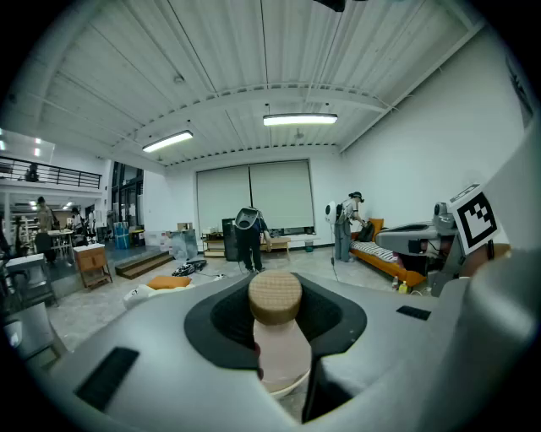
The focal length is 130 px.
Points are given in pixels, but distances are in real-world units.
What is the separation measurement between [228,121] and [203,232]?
2894 mm

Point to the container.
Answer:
(274, 332)

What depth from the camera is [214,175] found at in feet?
12.484

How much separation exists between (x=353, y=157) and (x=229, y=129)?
338.9 cm

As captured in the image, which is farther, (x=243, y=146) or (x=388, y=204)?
(x=243, y=146)

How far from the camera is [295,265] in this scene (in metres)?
2.625

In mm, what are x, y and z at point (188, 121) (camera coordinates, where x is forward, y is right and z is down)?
(1846, -1546, -1742)

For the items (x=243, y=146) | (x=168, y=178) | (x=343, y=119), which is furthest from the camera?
(x=168, y=178)

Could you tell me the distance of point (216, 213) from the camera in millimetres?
3825

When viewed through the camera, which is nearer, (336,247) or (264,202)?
(336,247)

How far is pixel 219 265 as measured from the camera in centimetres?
278.6

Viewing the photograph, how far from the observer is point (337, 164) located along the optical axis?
3.506m

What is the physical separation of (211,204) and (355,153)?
456.2 cm

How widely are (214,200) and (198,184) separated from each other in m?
0.821

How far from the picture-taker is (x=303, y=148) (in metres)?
3.483

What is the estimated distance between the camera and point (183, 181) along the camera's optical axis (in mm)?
3624

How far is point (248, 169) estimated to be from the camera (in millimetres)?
3775

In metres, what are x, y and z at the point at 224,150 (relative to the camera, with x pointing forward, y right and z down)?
(3.304, -1.328, -1.815)
